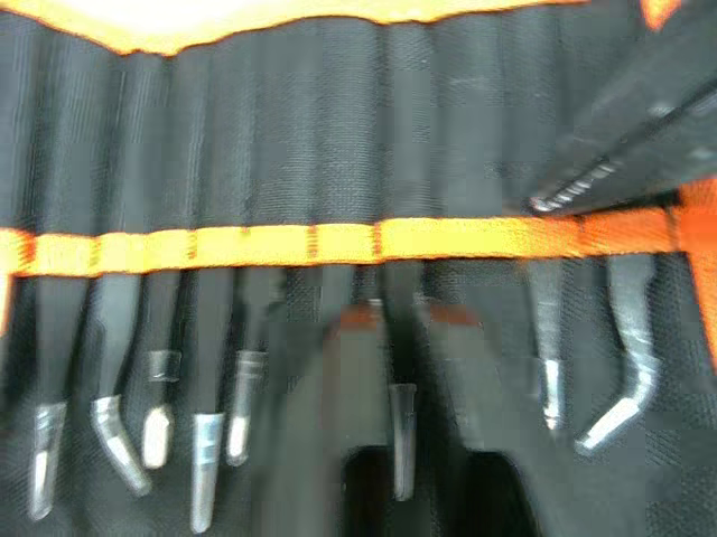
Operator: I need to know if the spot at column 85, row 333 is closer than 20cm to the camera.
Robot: Yep
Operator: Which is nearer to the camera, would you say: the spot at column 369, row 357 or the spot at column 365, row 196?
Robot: The spot at column 369, row 357
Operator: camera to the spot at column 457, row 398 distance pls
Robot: 6.3cm
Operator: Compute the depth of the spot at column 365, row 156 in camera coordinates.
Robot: 10.9cm
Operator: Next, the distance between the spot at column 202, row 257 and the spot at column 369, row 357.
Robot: 5.9cm
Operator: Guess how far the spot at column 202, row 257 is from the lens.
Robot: 10.9cm
